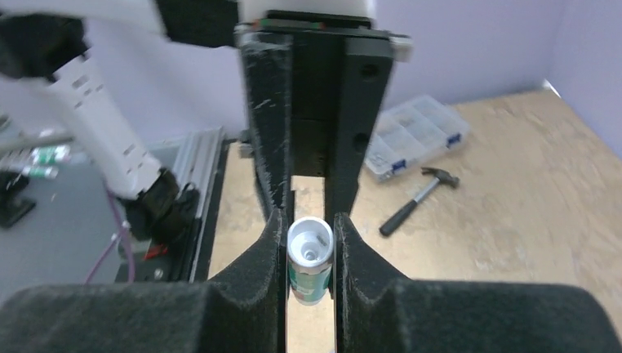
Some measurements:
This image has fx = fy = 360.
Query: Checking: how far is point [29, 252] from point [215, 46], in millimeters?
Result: 665 mm
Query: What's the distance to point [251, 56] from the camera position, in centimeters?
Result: 14.8 cm
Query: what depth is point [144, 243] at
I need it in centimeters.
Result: 62.0 cm
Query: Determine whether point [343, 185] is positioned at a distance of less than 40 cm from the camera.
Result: yes
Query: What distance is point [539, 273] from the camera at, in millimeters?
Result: 476 mm
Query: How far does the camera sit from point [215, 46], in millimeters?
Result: 254 mm
